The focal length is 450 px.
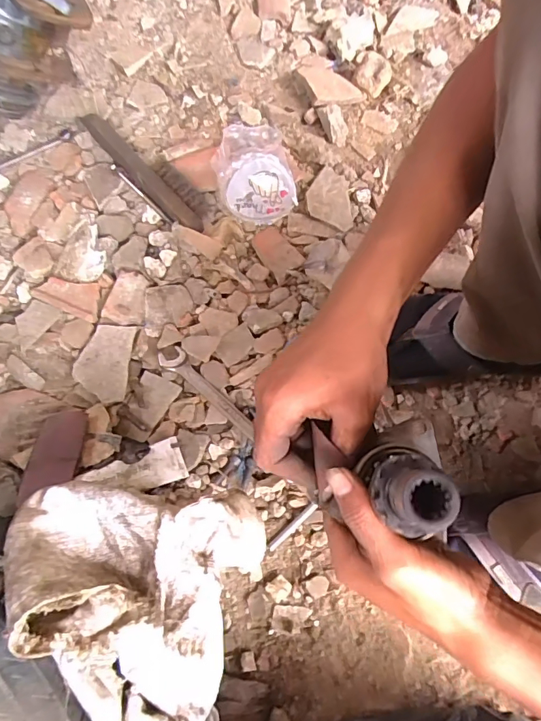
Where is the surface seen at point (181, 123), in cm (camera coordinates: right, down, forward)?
(-12.8, -34.2, 65.1)

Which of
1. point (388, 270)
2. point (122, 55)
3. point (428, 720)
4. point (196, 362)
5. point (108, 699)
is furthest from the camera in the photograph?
point (122, 55)

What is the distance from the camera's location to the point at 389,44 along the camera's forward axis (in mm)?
690

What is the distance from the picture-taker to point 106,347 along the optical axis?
1.732ft

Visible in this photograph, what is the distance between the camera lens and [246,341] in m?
0.539

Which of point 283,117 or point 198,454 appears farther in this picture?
point 283,117

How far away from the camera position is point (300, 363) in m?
0.284

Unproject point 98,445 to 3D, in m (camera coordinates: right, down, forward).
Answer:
(-0.183, 0.090, 0.481)

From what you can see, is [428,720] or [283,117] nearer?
[428,720]

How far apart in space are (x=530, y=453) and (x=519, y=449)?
0.046 ft

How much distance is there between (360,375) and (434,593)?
129 mm

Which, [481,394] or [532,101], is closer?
[532,101]

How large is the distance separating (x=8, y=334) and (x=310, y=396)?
1.403ft

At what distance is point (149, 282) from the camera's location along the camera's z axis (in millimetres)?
559

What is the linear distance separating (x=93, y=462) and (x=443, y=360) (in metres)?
0.385

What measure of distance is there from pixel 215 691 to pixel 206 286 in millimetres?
420

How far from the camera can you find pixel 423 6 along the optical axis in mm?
740

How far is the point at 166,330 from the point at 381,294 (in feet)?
1.056

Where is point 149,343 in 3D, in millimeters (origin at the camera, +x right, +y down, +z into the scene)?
(-143, -20, 536)

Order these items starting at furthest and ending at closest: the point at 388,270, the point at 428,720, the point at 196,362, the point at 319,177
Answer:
the point at 319,177 → the point at 196,362 → the point at 428,720 → the point at 388,270

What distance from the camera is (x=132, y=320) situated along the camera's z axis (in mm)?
544

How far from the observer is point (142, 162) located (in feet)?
1.954

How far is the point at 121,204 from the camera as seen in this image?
1.960ft
